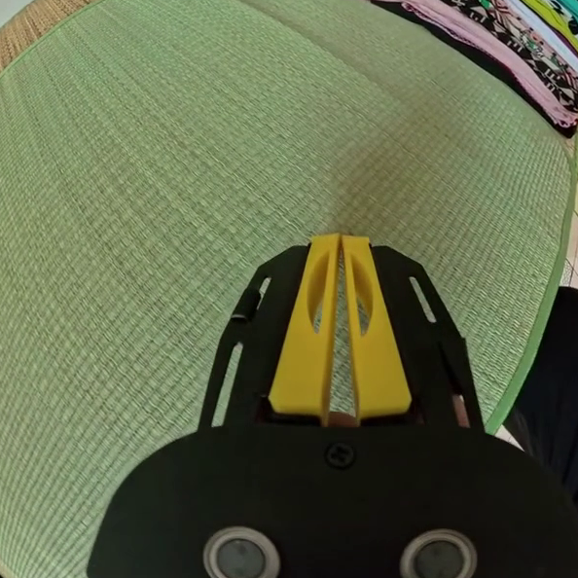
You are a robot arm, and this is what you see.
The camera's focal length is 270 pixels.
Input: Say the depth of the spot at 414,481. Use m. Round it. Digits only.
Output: 0.05
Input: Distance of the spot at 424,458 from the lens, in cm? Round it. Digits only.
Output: 5
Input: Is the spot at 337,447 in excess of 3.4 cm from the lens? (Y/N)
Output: Y
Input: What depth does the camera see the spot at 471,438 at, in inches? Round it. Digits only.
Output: 2
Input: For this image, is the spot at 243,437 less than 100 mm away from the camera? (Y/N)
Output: Y
